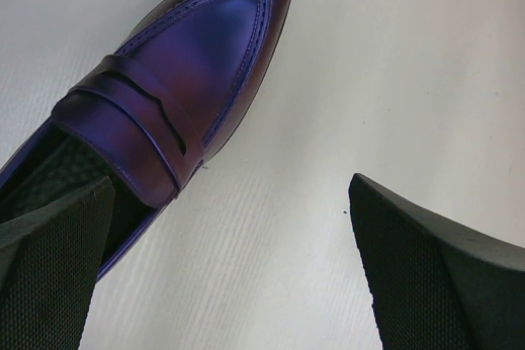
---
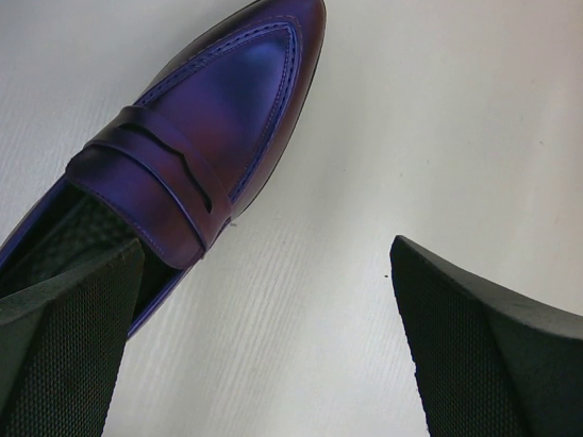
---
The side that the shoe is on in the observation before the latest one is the left.
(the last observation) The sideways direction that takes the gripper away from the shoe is right.
